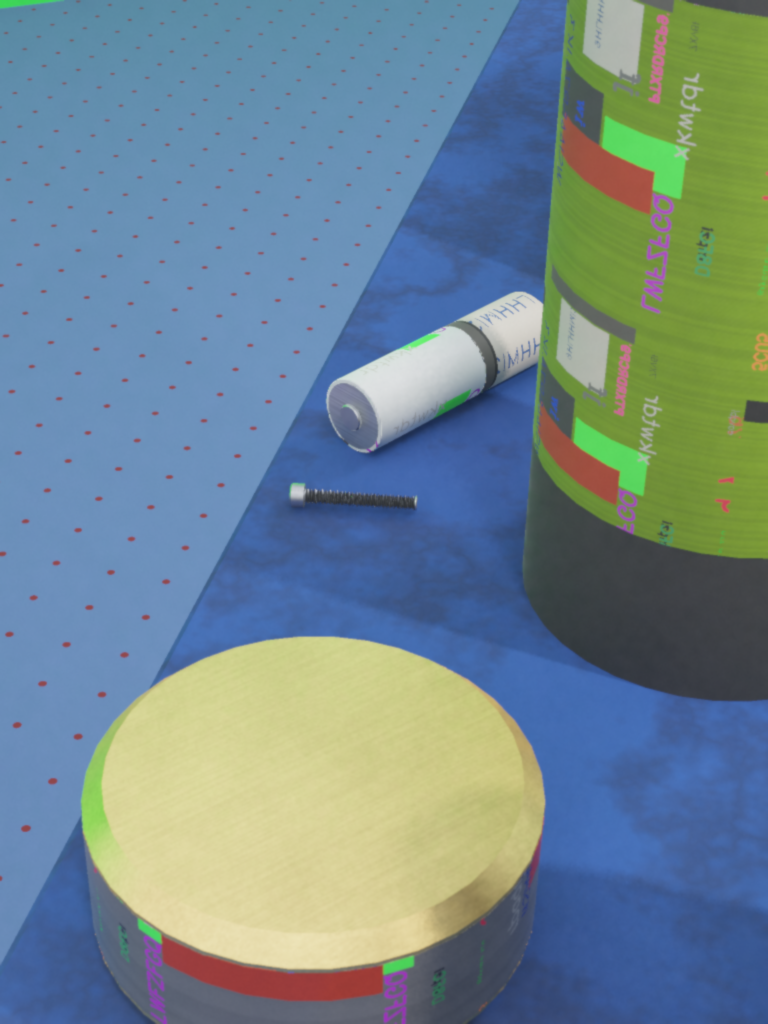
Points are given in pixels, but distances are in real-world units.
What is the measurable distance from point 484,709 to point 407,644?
0.07m

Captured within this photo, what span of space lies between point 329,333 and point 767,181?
1.72 m

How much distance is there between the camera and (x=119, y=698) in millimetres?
1521

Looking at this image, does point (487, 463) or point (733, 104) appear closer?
point (733, 104)

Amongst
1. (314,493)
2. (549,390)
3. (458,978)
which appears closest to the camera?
(458,978)

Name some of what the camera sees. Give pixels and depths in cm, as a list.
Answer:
- battery [436, 372]: 47.5 cm
- can [313, 840]: 31.2 cm

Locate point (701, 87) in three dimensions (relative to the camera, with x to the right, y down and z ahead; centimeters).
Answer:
(5.7, -7.6, 32.0)

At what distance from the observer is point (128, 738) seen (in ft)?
1.09

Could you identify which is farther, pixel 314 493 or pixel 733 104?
pixel 314 493

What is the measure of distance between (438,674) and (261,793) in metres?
0.05

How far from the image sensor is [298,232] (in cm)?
223.8

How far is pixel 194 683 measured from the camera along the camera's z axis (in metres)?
0.34

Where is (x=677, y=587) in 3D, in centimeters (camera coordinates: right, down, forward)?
(6.3, 1.6, 38.1)

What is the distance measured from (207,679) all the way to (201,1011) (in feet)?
0.22

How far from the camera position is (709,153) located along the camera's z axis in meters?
0.33

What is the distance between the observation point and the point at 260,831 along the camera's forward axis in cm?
31.3

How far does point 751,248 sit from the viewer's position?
1.090 feet

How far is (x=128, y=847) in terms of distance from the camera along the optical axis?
12.19 inches
